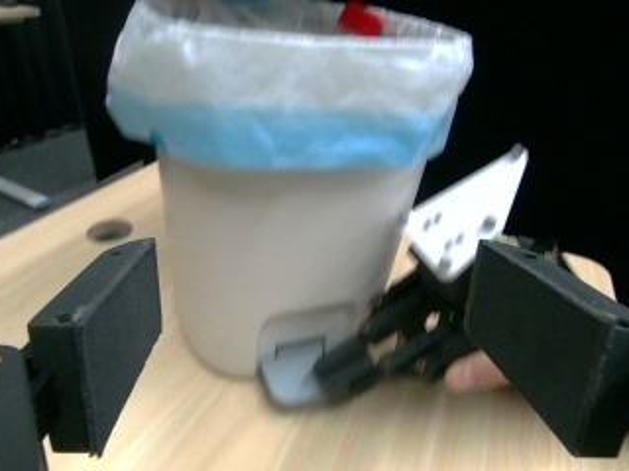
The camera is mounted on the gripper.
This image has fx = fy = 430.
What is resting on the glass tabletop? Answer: The tabletop is wood-look, not glass; a bin stands on it
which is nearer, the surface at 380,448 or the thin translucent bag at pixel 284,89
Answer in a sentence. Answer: That's the thin translucent bag at pixel 284,89.
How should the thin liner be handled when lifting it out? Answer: Gently, so it doesn't tear
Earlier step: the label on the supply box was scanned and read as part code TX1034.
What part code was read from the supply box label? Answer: The part code read from the label was TX1034.
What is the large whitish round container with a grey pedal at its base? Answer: A pedal trash bin
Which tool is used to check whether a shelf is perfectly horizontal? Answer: A spirit level
